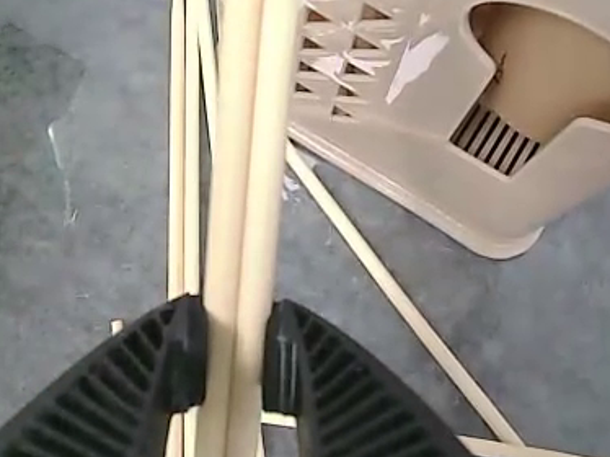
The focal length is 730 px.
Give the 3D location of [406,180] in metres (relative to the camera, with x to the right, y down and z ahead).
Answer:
(0.037, -0.018, 0.270)

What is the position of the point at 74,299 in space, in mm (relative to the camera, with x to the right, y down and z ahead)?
(-82, 25, 262)

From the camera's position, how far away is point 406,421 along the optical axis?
9.9 centimetres

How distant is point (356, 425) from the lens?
0.100 metres

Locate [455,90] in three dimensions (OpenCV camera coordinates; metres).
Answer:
(0.042, -0.038, 0.203)

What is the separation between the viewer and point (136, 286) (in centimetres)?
26.6

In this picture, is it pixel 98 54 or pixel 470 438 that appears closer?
pixel 470 438

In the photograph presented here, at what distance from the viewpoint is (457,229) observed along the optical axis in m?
0.278

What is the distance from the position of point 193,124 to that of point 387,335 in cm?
10.9

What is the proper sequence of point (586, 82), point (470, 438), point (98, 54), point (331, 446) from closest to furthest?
point (331, 446)
point (586, 82)
point (470, 438)
point (98, 54)

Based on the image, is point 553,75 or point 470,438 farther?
point 470,438

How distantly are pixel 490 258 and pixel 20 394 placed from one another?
0.176 meters

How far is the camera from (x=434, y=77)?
20.3 centimetres

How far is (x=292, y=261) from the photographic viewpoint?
275 millimetres

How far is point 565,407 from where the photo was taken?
0.269 m

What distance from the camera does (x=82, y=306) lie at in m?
0.261

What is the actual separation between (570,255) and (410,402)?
0.205m

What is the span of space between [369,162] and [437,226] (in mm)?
36

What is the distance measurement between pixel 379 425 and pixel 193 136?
200 mm

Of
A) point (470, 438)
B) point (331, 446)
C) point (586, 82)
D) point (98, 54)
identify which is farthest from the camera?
point (98, 54)

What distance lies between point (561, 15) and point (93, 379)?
119 millimetres

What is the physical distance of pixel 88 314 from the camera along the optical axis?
0.856ft

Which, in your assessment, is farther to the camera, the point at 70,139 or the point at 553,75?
the point at 70,139
